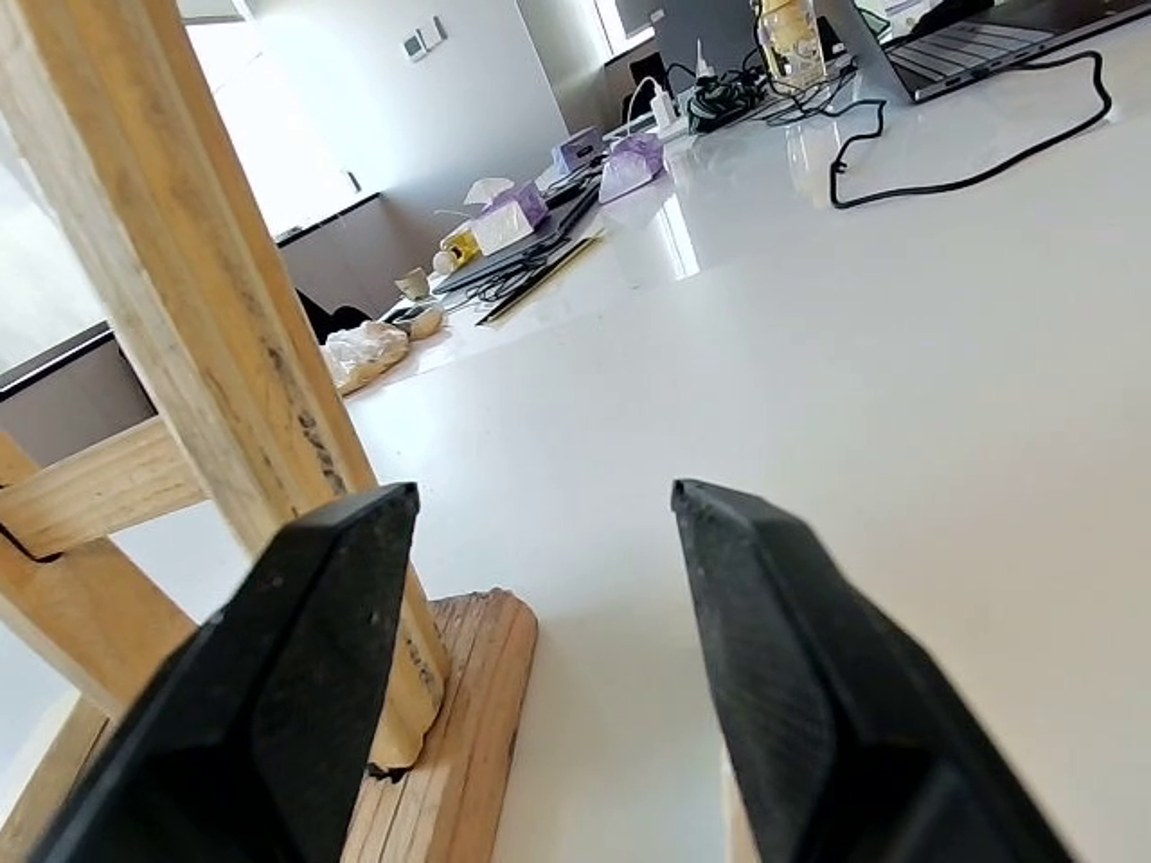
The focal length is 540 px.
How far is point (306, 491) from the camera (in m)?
0.129
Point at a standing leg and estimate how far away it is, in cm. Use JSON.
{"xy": [200, 342], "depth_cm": 10.9}
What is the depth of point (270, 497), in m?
0.124
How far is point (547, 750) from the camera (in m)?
0.175
